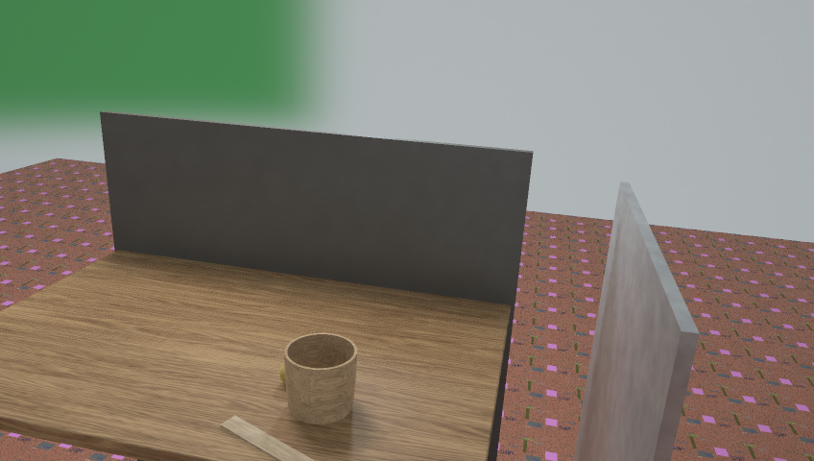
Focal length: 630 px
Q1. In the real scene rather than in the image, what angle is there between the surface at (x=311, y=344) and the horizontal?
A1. About 89 degrees

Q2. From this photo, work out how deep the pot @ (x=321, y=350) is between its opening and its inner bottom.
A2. About 10.2 cm

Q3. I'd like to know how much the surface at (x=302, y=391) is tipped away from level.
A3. About 88 degrees

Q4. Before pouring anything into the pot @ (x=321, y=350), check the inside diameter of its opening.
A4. About 11.4 cm

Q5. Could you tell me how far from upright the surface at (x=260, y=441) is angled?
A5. About 89 degrees

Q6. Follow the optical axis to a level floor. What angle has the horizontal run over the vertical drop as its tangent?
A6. About 71 degrees

